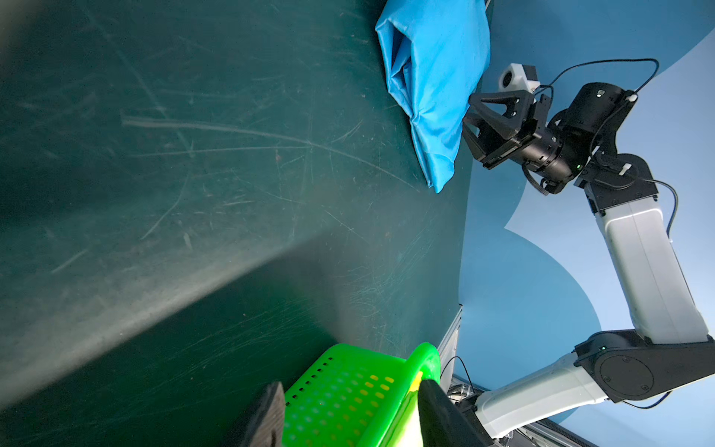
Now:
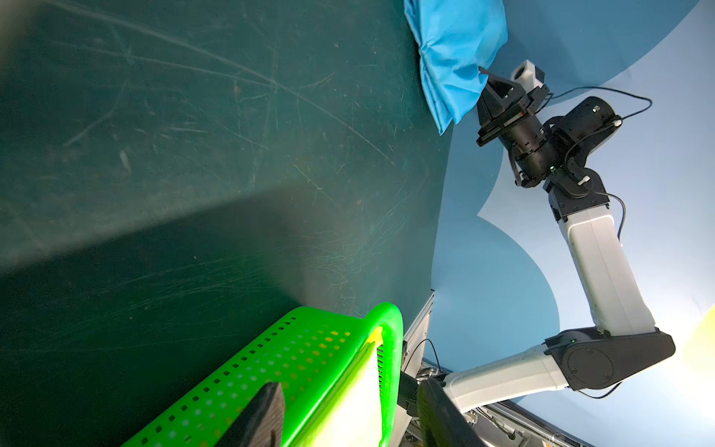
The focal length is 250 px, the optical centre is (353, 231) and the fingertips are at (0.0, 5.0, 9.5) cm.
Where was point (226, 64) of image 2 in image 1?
[269, 138]
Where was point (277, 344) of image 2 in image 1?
[318, 389]
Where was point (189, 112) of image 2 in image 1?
[239, 187]
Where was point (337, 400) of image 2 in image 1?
out of view
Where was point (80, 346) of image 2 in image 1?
[152, 410]
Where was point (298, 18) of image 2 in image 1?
[330, 81]
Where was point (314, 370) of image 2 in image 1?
[359, 421]
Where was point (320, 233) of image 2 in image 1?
[352, 270]
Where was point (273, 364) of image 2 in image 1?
[317, 412]
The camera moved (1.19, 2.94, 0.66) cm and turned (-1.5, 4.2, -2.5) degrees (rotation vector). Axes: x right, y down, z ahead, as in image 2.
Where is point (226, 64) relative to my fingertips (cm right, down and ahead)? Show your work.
In image 1: (269, 138)
Lens distortion: small, but non-square pixels can throw off triangulation
Depth by eye: about 14.6 cm
Right of the camera: about -7.4 cm
Down from the camera: about -9.1 cm
From the fingertips = (right, down, depth) - fingertips = (-7.4, -9.1, 14.6) - (0.0, 5.0, 9.5) = (-7.4, -14.1, 5.1) cm
Between the fingers? no
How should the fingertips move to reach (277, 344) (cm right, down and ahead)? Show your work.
In image 1: (318, 389)
Lens distortion: small, but non-square pixels can throw off triangulation
Depth by eye: about 20.2 cm
Right of the camera: about -6.1 cm
Down from the camera: about 8.5 cm
From the fingertips = (right, down, depth) - fingertips = (-6.1, 8.5, 20.2) - (0.0, 5.0, 9.5) = (-6.1, 3.5, 10.7) cm
Between the fingers? no
